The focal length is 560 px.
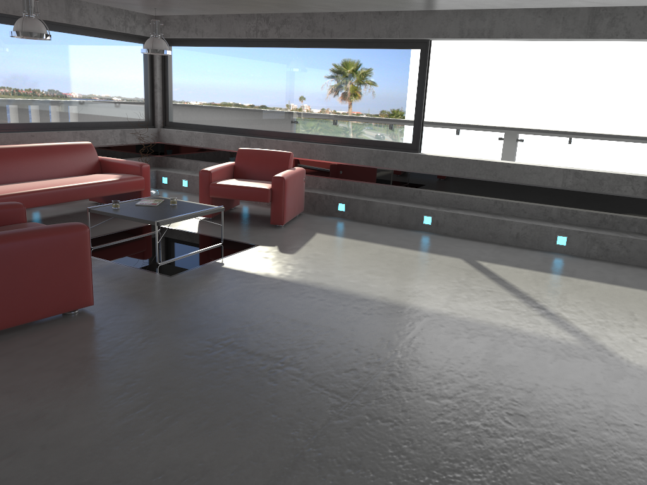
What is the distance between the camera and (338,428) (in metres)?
2.90

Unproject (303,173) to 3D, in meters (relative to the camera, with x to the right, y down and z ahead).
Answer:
(-0.28, -0.95, 7.80)

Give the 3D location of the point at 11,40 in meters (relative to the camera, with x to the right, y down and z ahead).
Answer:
(-4.11, -2.67, 7.38)

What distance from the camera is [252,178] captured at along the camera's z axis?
308 inches

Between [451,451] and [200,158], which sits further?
[200,158]

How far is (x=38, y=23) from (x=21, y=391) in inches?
168

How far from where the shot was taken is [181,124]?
9.67 meters

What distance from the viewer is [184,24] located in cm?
906

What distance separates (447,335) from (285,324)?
1.20m

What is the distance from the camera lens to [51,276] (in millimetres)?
3902

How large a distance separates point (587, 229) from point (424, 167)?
221cm

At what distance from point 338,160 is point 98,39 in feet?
13.6

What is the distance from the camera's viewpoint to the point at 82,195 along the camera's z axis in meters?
6.56

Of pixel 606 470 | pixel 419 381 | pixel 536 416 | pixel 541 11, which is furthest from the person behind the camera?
pixel 541 11

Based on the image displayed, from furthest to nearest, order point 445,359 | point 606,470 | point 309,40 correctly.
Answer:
point 309,40 > point 445,359 > point 606,470

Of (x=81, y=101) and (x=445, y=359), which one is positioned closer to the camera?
(x=445, y=359)

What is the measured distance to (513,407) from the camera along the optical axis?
3.20 meters

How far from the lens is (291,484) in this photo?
2464 mm

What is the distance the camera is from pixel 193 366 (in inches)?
136

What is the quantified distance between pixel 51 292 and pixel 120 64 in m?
6.16

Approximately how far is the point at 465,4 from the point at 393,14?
1.90 m

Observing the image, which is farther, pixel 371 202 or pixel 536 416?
pixel 371 202

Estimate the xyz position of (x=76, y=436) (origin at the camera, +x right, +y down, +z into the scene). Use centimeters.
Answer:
(-120, 94, 272)
